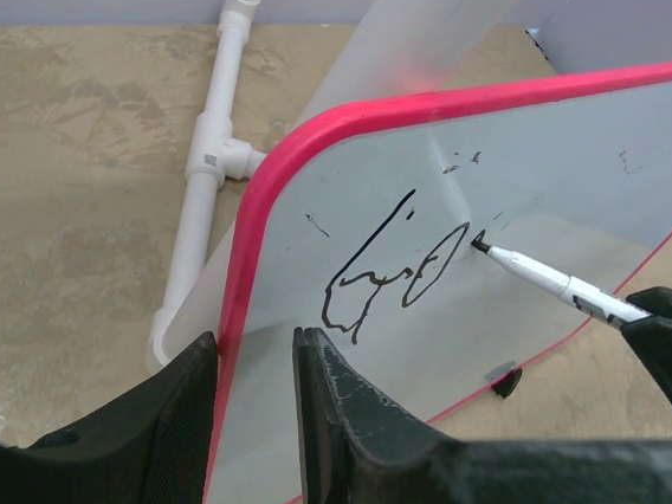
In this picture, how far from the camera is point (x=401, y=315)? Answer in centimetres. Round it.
Point (x=401, y=315) sits about 20 cm away.

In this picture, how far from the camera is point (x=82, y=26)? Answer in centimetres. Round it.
Point (x=82, y=26) sits about 46 cm away.

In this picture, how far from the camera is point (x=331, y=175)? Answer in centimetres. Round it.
Point (x=331, y=175) sits about 12 cm away.

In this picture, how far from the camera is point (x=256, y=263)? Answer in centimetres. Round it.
Point (x=256, y=263) sits about 12 cm away.

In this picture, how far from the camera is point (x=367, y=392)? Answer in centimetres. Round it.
Point (x=367, y=392) sits about 10 cm away.

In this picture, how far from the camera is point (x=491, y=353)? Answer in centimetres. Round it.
Point (x=491, y=353) sits about 35 cm away.

